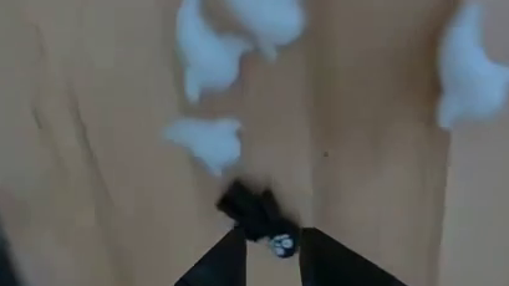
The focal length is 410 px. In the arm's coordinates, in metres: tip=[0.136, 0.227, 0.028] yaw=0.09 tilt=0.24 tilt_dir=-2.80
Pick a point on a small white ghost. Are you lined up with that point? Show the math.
Small white ghost: pixel (265, 8)
Spot straight below the gripper: (292, 185)
Offset right in the picture ≈ -0.011 m
Offset up in the picture ≈ 0.058 m
Picture right, in the arm's axes = (cos(yaw), sin(yaw)) = (cos(0.09), sin(0.09)) = (0.996, 0.090)
Picture up, in the arm's axes = (-sin(yaw), cos(yaw)) = (-0.090, 0.996)
Move = offset right * picture right + offset up * picture up = -0.011 * (0.996, 0.090) + 0.058 * (-0.090, 0.996) = (-0.016, 0.057) m
Goal = tip + move = (0.136, 0.227) + (-0.016, 0.057) = (0.120, 0.284) m
Distance to move = sqrt((-0.016)^2 + 0.057^2) = 0.059 m
Lined up (within 0.02 m)? 0.059 >= 0.02, so no
